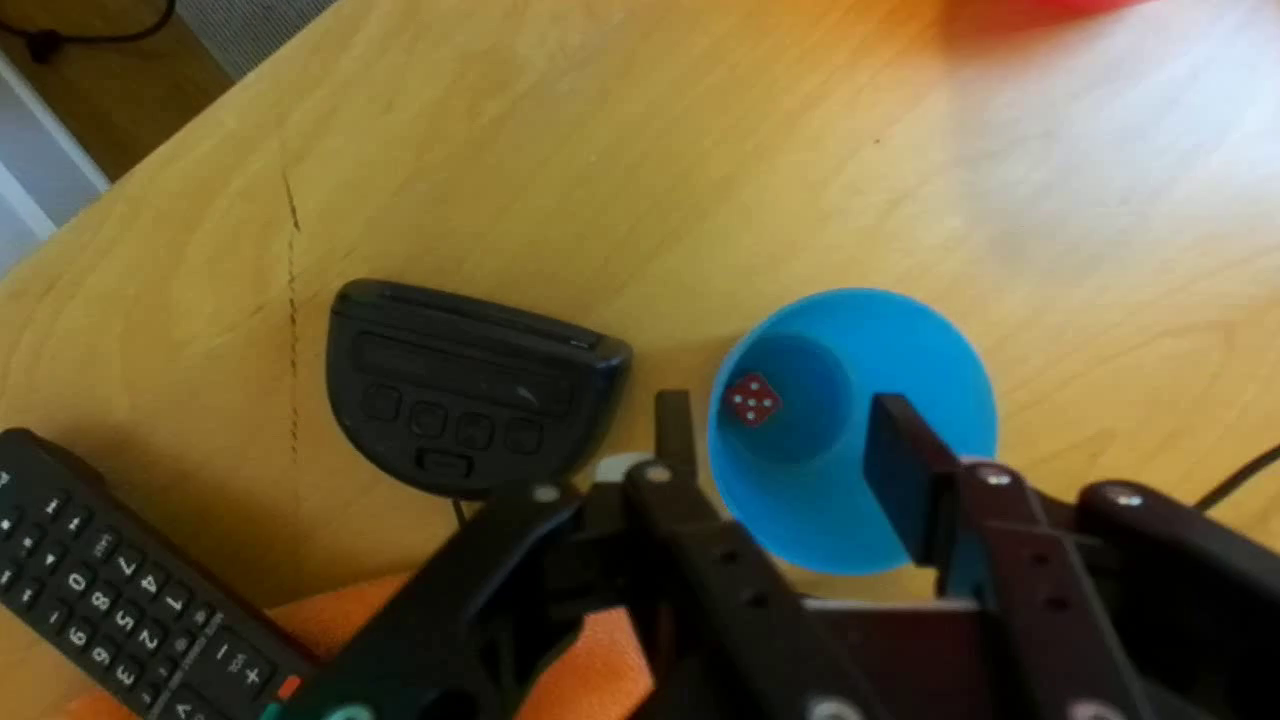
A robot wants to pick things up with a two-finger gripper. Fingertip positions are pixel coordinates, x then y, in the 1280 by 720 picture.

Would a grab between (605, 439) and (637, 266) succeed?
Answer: No

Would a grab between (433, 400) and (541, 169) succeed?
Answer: No

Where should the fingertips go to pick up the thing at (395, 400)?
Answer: [[448, 510], [508, 273]]

